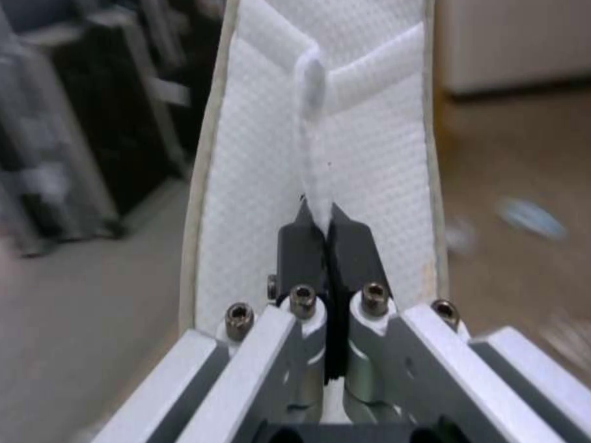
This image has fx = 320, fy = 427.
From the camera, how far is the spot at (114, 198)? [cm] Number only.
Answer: 147
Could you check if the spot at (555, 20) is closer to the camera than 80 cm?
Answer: no
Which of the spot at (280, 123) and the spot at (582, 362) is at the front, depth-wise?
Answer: spot at (280, 123)
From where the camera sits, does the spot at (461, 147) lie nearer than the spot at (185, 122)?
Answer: yes
